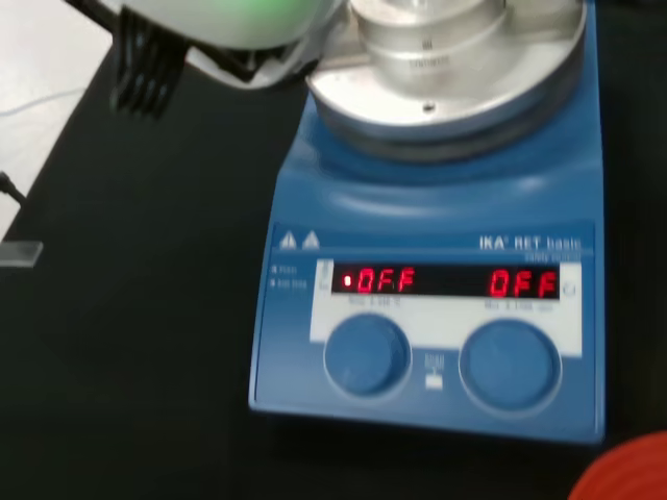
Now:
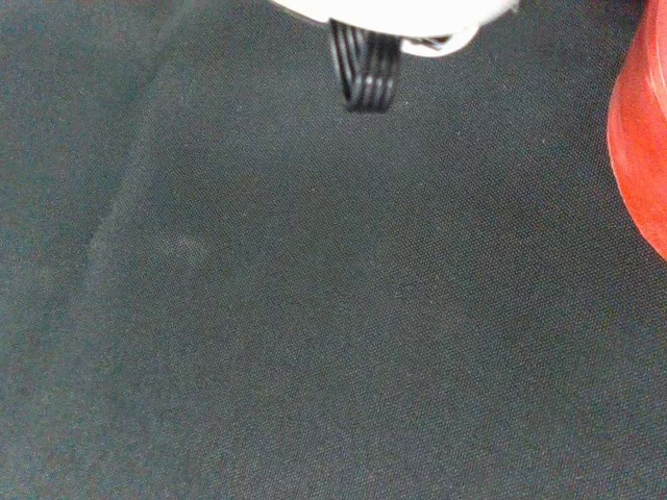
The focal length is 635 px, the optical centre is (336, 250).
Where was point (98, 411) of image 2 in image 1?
out of view
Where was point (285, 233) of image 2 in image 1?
out of view
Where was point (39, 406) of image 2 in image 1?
out of view
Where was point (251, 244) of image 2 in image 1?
out of view
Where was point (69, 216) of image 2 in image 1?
out of view
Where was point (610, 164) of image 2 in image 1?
out of view
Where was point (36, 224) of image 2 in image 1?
out of view
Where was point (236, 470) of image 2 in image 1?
out of view
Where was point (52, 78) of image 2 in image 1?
out of view
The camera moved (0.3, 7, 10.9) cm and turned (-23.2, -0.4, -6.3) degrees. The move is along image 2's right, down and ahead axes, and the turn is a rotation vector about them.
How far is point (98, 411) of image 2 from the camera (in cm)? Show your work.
Same point in image 1: out of view, so can't triangulate
Depth by eye ~ 19.1 cm
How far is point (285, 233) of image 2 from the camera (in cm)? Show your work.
Same point in image 1: out of view, so can't triangulate
Depth by eye ~ 19.1 cm
